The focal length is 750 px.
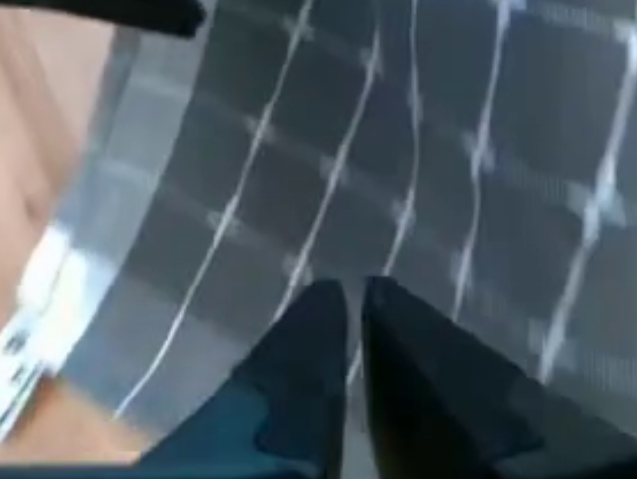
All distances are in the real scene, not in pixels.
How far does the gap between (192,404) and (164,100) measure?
115 mm

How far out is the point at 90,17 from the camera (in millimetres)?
186

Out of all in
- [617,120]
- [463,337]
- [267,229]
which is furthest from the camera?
[267,229]

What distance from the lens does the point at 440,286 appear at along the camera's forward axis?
24.8 centimetres

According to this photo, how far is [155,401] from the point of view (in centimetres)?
27.7

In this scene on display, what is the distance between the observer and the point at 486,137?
0.246m

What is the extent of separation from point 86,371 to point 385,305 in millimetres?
222

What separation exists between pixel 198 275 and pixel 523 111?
12.8cm

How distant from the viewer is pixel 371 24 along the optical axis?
10.21 inches

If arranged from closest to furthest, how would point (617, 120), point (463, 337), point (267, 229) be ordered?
point (463, 337) → point (617, 120) → point (267, 229)

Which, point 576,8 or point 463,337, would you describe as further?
point 576,8

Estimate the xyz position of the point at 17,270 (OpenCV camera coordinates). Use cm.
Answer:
(-12.5, 1.3, 30.3)

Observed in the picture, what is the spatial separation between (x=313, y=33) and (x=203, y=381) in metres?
0.132

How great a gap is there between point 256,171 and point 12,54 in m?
0.130

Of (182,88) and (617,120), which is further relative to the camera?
(182,88)

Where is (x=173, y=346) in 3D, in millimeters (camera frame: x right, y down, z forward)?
(-54, 39, 277)

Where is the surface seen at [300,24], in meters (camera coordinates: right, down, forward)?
(-0.007, -0.079, 0.268)

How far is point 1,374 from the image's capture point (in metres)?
0.302

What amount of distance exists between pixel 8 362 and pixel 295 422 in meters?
0.270

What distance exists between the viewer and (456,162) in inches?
9.80

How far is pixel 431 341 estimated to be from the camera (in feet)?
0.270

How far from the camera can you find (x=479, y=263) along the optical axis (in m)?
0.245

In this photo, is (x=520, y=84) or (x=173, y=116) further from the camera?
(x=173, y=116)
